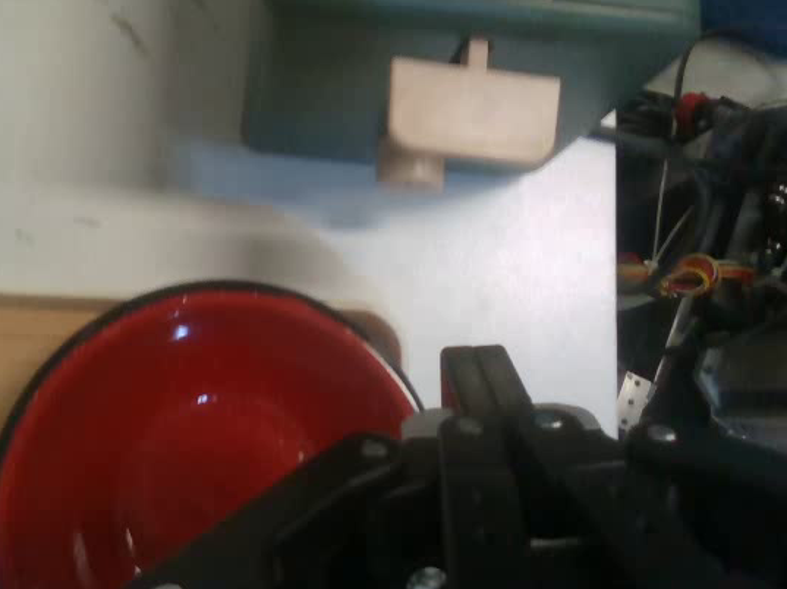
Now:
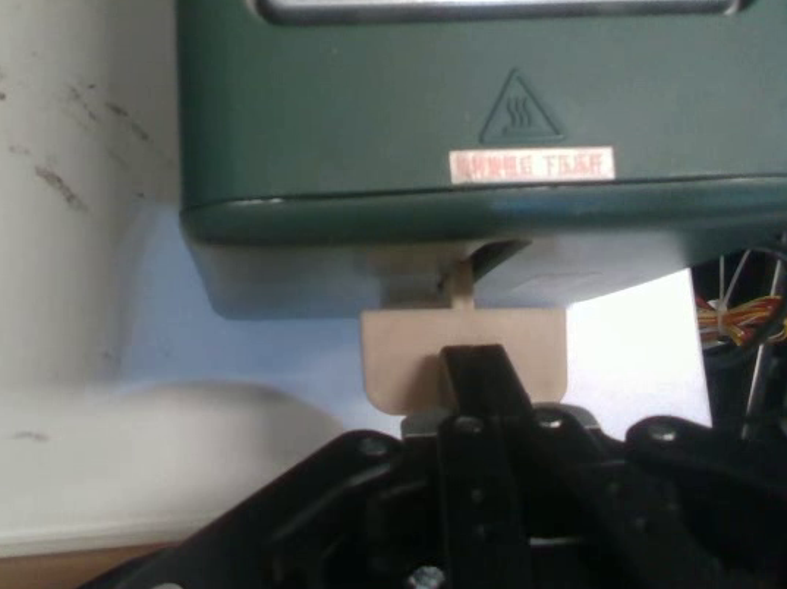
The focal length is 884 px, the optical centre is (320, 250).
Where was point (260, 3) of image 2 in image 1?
out of view
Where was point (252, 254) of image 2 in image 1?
[305, 22]
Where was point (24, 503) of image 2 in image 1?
[76, 269]
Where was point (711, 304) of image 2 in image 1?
[644, 262]
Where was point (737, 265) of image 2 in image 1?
[673, 226]
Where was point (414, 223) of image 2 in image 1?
[418, 8]
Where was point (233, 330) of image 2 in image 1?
[254, 163]
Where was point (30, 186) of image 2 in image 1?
[105, 29]
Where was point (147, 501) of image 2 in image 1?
[172, 282]
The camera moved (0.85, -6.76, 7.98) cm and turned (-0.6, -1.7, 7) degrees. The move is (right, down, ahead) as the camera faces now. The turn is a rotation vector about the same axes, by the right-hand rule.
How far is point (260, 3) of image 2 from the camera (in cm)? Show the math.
Match in image 1: out of view, so can't triangulate
Depth: about 16.6 cm
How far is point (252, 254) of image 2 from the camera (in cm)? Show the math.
Match in image 1: (305, 22)
Lens distortion: small
Corrected for the turn = (305, 22) rotated by (0.6, 1.7, -7) degrees = (303, 14)
Shift in y = 14 - 254 = -240 px
Pixels from centre = 14 - 250 = -236 px
Depth = (focal length * move down - pixels from centre * move ahead) / shift = (884 * (-6.76) - (-236) * 7.98) / (-240) = (-5975.84 - (-1883.28)) / (-240) = -4092.56 / (-240) = 17.1 cm
